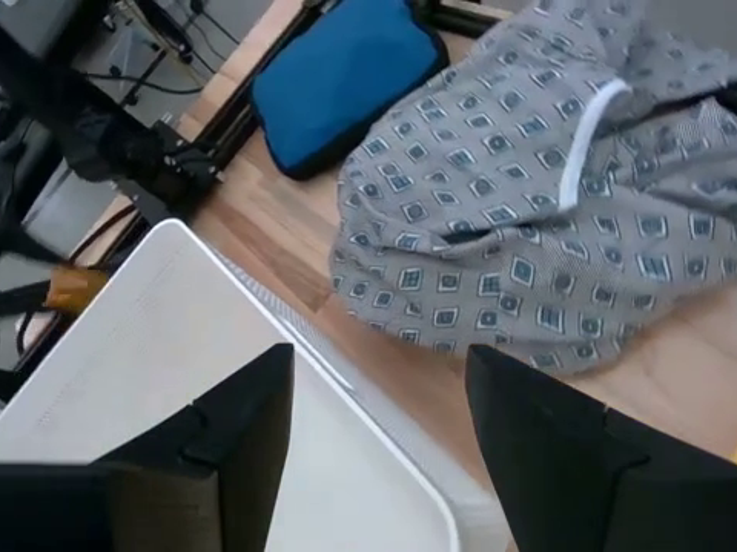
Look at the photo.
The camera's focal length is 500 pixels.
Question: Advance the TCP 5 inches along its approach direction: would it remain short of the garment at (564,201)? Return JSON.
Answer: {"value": true}

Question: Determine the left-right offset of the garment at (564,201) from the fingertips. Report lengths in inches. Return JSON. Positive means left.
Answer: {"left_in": -5.8}

